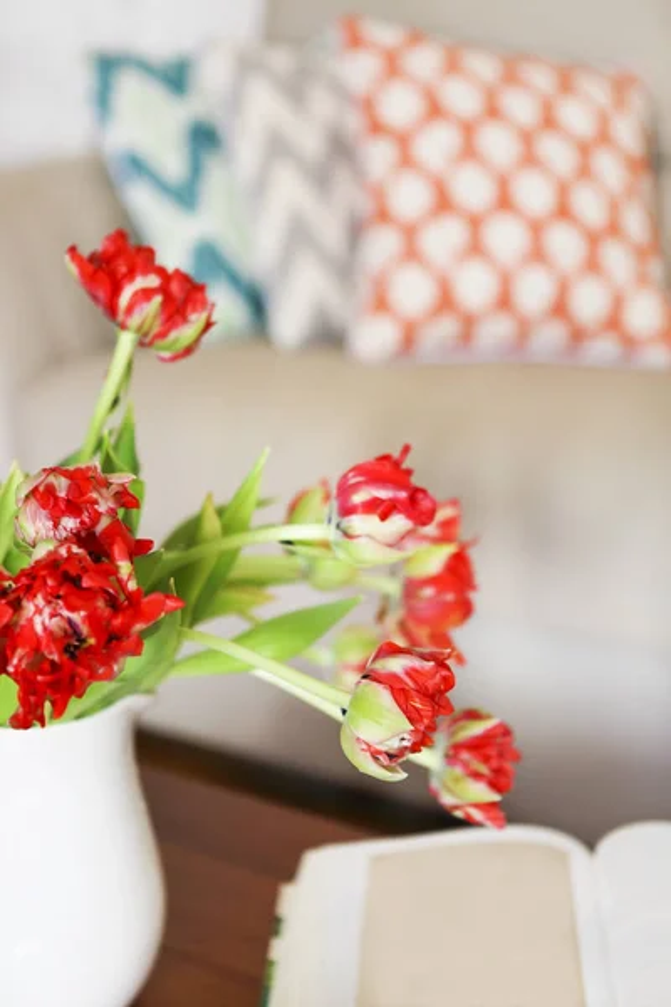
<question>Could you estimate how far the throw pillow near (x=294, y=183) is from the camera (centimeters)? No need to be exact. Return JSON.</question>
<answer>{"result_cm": 200}</answer>
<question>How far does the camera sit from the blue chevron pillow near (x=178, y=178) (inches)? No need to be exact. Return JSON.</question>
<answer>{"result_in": 80}</answer>
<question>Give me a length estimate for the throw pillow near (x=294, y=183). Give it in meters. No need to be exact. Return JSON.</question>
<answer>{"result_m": 0.36}</answer>
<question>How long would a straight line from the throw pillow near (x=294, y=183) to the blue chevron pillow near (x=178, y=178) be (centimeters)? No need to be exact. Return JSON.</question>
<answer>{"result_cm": 15}</answer>
